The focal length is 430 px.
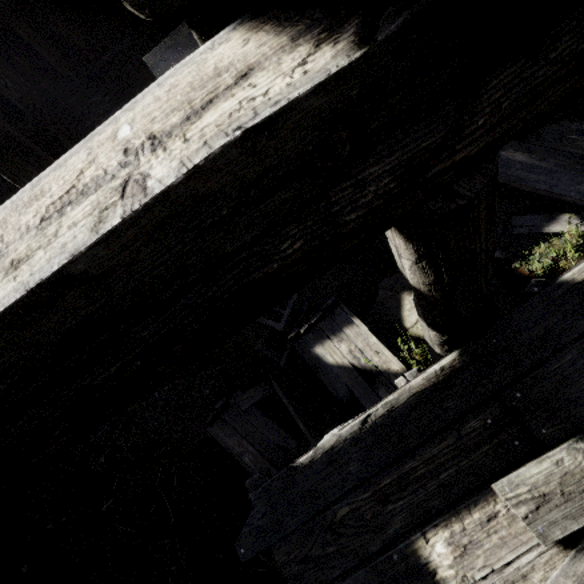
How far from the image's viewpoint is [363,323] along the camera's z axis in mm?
6543

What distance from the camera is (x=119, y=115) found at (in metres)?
1.22

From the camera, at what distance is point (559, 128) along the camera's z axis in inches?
251

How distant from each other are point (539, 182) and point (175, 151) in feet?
19.5

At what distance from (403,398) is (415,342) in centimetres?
271

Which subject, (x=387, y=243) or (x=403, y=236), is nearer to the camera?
(x=403, y=236)

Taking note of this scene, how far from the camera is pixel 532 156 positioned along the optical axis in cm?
619

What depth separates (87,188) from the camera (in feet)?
3.75

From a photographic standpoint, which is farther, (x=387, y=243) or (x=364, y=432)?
(x=387, y=243)

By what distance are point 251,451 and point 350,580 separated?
292 centimetres

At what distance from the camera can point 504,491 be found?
10.3 ft

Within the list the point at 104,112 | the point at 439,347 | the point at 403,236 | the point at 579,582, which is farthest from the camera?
the point at 104,112

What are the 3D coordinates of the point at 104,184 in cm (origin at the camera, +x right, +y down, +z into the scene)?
(-53, -31, 113)

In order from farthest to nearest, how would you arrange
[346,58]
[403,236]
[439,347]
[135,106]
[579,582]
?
[439,347]
[579,582]
[403,236]
[135,106]
[346,58]

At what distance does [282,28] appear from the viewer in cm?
112

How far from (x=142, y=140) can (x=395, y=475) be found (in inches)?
124

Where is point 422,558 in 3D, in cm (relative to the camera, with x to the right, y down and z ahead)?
(87, 181, 326)

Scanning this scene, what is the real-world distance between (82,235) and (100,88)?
24.5 ft

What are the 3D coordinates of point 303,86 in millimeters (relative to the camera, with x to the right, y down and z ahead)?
(26, -525, 1047)

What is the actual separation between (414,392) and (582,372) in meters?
1.12

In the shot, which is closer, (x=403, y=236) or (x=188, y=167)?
(x=188, y=167)

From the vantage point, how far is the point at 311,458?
3669 millimetres

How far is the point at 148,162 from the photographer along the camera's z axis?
1111 millimetres
